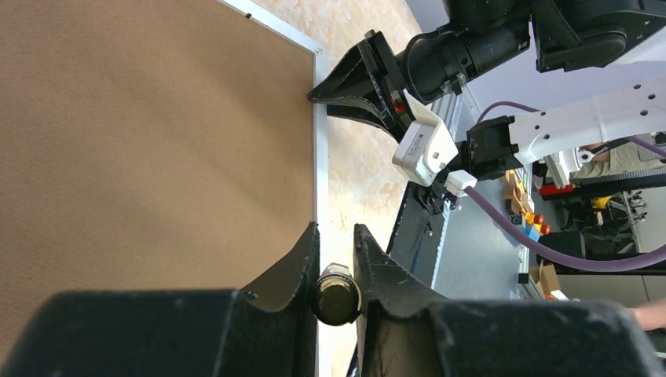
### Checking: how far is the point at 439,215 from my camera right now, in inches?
23.7 inches.

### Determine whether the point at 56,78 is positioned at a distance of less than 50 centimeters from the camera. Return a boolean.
True

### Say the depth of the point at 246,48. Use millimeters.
329 millimeters.

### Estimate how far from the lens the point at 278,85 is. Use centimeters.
35.3 centimeters.

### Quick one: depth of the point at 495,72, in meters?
0.780 meters.

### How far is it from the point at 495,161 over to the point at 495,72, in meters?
0.371 meters.

